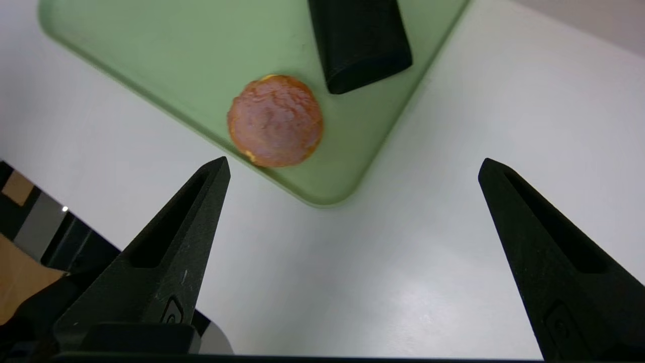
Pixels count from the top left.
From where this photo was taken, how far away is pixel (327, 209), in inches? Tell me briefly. Pixel (327, 209) lies at roughly 11.1in from the camera.
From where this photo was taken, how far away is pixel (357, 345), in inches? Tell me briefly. Pixel (357, 345) lies at roughly 10.8in from the camera.
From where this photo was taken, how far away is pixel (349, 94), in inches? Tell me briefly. Pixel (349, 94) lies at roughly 11.0in from the camera.
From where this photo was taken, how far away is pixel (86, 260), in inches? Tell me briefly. Pixel (86, 260) lies at roughly 18.5in from the camera.
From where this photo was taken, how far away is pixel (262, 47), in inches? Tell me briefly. Pixel (262, 47) lies at roughly 11.7in from the camera.
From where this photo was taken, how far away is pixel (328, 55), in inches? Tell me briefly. Pixel (328, 55) lies at roughly 9.8in from the camera.
